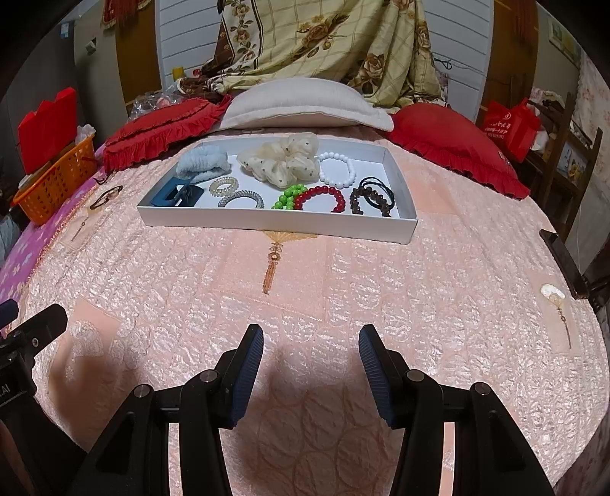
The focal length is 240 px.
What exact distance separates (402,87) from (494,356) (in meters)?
1.10

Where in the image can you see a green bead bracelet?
(288, 196)

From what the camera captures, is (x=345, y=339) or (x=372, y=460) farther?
(x=345, y=339)

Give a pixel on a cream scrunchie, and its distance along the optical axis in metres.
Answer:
(282,160), 0.296 metres

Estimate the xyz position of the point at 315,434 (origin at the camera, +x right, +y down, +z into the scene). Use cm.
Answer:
(0.5, 10.9, 13.0)

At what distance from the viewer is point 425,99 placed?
29.76 inches

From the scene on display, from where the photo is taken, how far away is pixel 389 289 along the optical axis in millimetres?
206

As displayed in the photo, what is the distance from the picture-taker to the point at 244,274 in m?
0.21

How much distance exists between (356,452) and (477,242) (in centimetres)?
28.4

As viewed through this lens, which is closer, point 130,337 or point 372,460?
point 372,460

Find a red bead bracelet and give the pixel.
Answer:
(322, 196)

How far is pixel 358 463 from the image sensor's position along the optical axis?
11.5cm

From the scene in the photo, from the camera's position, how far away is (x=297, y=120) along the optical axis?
43.6cm

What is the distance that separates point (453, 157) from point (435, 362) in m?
0.44

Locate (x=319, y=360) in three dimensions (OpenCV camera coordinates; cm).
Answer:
(0.9, 6.6, 16.5)

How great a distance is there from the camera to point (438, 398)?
60mm

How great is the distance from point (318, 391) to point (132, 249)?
265mm

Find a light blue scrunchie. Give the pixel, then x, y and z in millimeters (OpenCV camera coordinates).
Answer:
(203, 162), at (-157, -164, 305)

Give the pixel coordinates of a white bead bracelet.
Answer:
(337, 174)

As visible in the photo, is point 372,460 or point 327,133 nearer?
point 372,460

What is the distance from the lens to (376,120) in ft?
1.30

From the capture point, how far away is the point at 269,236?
0.25m
